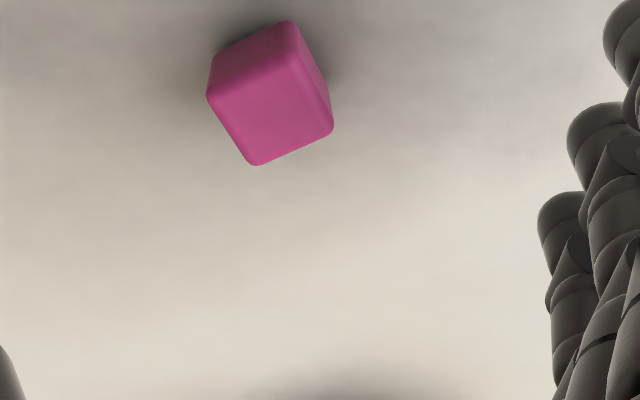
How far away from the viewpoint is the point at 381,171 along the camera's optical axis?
22.0 cm

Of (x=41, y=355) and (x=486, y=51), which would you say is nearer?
(x=486, y=51)

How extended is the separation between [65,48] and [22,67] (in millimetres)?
16

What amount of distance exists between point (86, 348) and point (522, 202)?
0.657ft

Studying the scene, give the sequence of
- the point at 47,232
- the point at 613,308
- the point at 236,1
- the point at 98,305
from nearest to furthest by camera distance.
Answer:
the point at 613,308, the point at 236,1, the point at 47,232, the point at 98,305

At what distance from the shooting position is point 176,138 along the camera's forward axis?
20.6cm

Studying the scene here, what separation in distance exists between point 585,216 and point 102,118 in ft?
0.500

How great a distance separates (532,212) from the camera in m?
0.237

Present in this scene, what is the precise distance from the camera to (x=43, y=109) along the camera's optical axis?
196 millimetres

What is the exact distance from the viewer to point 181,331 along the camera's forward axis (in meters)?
0.264

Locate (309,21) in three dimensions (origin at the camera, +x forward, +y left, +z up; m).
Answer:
(0.184, 0.003, 0.056)

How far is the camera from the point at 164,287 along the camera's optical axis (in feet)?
0.813

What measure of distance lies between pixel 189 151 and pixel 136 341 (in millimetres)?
106

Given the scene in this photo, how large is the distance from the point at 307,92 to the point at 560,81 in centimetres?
9.4

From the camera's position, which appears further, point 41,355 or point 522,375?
point 522,375

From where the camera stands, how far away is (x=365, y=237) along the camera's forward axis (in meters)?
0.239

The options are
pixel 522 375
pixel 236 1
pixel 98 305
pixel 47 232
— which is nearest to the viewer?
pixel 236 1

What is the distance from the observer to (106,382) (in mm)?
282

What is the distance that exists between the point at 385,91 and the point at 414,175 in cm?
3.8

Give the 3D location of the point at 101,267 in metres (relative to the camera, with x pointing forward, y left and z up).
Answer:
(0.239, 0.088, -0.027)

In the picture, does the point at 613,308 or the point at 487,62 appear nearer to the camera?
the point at 613,308

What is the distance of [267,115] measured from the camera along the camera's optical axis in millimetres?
169

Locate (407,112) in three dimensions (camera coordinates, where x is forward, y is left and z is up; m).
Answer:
(0.206, -0.031, 0.031)
